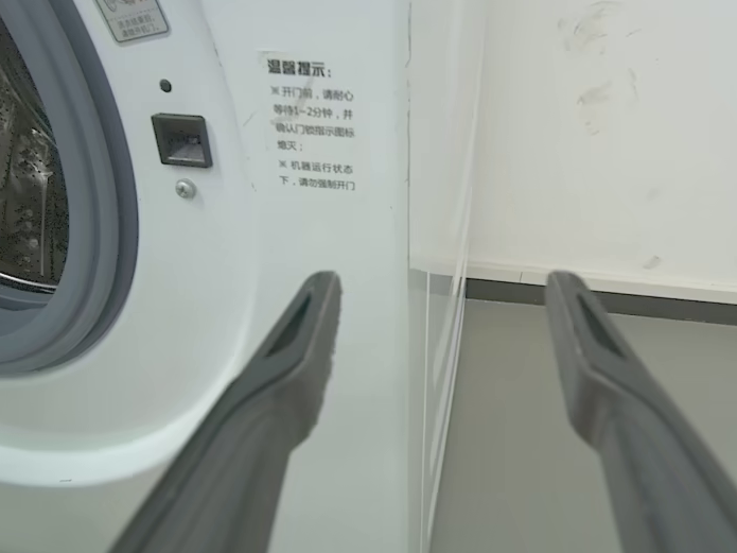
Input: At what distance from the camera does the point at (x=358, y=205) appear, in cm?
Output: 20.4 cm
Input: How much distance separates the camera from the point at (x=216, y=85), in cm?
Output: 21.3 cm
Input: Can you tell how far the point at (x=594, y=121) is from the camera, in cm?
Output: 73.0 cm
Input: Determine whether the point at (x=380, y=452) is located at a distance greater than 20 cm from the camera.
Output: yep
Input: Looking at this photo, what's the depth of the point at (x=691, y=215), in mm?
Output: 754 mm
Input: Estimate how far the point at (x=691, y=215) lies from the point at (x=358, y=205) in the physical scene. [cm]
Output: 75.0 cm
